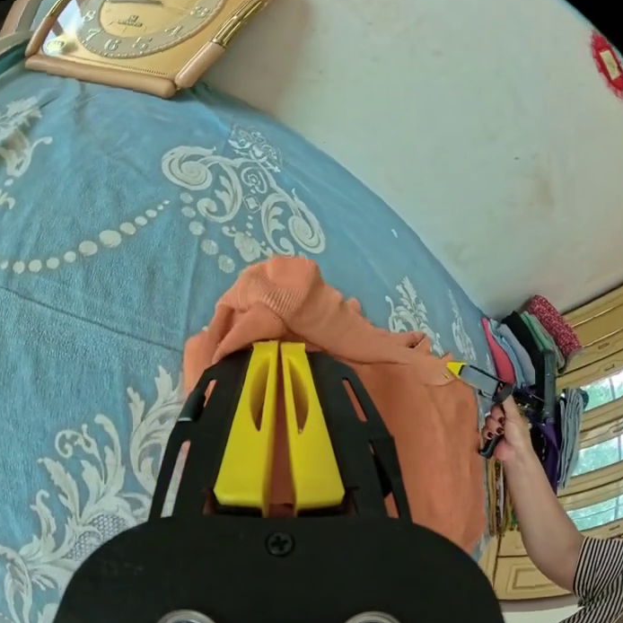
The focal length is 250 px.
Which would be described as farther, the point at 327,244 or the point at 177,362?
the point at 327,244

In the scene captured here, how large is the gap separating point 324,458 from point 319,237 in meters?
0.38

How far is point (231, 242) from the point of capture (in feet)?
0.92

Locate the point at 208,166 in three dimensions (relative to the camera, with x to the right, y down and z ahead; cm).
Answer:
(-13.7, -21.0, 31.1)

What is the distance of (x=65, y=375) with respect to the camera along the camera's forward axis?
120mm

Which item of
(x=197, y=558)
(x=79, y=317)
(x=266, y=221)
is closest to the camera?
(x=197, y=558)

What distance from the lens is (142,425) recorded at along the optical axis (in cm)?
14.4

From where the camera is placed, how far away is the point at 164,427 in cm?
15.5

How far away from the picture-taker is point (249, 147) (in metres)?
0.40

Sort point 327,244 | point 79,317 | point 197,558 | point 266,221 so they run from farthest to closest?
point 327,244
point 266,221
point 79,317
point 197,558

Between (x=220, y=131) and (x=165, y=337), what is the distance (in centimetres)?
38.8

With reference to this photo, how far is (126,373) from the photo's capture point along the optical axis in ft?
0.50

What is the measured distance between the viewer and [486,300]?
1.28 m

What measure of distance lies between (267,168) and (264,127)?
0.17 meters

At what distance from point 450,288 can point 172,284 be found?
1.01m

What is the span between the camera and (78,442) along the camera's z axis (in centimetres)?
10.7

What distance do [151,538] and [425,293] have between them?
0.74 metres

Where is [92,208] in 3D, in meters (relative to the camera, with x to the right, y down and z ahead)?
(-0.208, -0.112, 0.179)

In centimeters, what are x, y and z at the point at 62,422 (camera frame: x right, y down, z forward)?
(-16.9, 6.9, 10.5)

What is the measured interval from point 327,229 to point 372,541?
1.455ft

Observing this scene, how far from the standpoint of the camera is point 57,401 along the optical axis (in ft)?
0.35

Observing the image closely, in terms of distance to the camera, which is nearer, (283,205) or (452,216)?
(283,205)

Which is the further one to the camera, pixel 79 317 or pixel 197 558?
pixel 79 317
